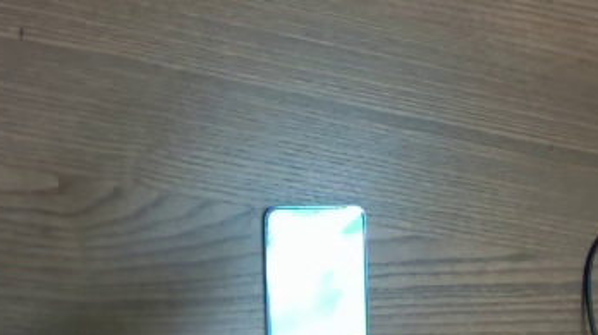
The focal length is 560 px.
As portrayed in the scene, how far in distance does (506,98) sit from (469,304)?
17.5cm

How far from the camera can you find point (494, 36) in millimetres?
472

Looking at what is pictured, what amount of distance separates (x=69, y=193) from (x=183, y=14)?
0.491 feet

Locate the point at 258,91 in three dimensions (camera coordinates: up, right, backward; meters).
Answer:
(0.055, -0.029, -0.423)

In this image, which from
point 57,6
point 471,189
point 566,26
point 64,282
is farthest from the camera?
point 566,26

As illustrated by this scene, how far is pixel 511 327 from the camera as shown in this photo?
0.440 meters

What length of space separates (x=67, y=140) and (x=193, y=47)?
0.356ft

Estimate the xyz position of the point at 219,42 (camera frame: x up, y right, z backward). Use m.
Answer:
(0.091, -0.057, -0.422)

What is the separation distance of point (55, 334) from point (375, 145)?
0.263m

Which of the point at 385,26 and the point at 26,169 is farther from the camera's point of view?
the point at 385,26

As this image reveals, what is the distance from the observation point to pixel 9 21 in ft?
1.293

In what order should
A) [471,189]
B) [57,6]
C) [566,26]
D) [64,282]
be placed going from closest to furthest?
[64,282] → [57,6] → [471,189] → [566,26]

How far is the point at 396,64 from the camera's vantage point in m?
0.449

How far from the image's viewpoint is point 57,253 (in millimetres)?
379

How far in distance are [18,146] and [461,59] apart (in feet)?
1.110

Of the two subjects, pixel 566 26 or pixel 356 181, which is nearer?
pixel 356 181

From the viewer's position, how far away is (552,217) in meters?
0.462

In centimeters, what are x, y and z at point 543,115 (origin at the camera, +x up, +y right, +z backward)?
(4.4, 21.1, -47.2)

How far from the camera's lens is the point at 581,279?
46.0 centimetres

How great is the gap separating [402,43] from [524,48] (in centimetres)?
11.3

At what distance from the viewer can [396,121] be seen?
17.43 inches

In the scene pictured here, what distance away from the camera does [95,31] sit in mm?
405

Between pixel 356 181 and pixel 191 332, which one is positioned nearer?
pixel 191 332
